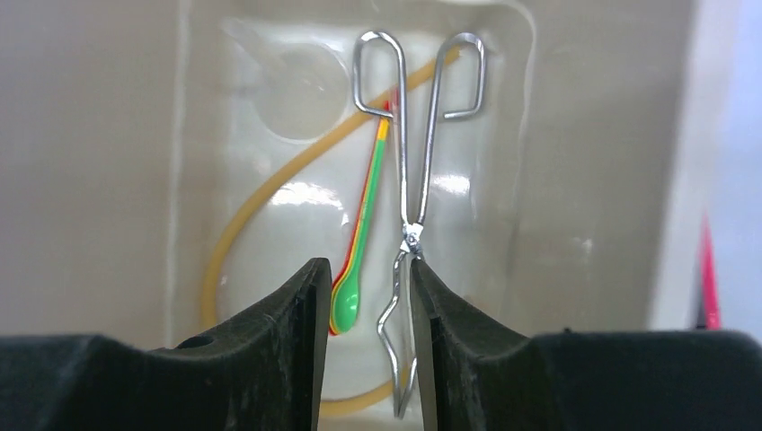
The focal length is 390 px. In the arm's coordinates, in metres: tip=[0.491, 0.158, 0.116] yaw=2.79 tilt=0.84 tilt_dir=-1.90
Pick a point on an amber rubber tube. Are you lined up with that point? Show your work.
Amber rubber tube: pixel (334, 408)
Where the gripper would land if it went straight down: (379, 243)
Offset right in the image ≈ -0.030 m
Offset up in the image ≈ -0.106 m
Image right, in the arm's axes = (cos(yaw), sin(yaw)) = (cos(2.79), sin(2.79)) = (-0.939, 0.344)
Image up, in the arm's axes = (-sin(yaw), cos(yaw)) = (-0.344, -0.939)
Move = offset right * image right + offset up * image up = -0.030 * (-0.939, 0.344) + (-0.106) * (-0.344, -0.939) = (0.065, 0.089) m
New position = tip + move = (0.491, 0.158) + (0.065, 0.089) = (0.556, 0.247) m
Length of the move = sqrt(0.065^2 + 0.089^2) = 0.110 m
Lined up (within 0.02 m)? 0.110 >= 0.02, so no
